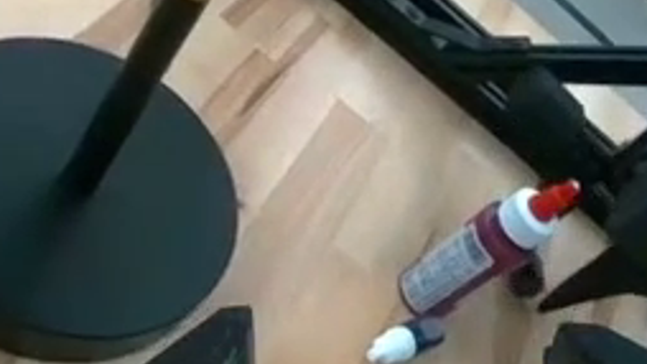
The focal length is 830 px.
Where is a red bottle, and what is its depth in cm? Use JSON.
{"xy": [490, 248], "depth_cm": 41.3}
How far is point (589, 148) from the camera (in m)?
0.581
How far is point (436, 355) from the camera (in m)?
0.454
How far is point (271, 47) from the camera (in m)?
0.512
